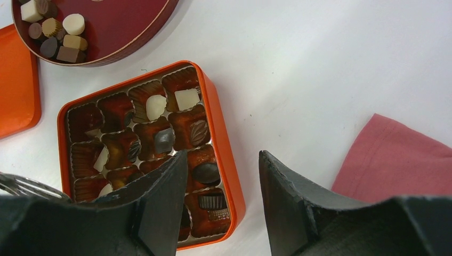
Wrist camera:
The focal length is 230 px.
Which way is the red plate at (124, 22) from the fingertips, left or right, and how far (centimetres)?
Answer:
left 14.5
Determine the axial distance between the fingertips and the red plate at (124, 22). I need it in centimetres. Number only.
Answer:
25.0
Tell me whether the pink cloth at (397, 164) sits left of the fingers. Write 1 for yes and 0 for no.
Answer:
0
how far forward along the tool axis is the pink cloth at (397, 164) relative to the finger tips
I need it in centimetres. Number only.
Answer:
3.5
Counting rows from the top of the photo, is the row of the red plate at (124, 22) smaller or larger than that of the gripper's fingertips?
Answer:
smaller
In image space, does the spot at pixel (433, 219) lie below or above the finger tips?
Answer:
below
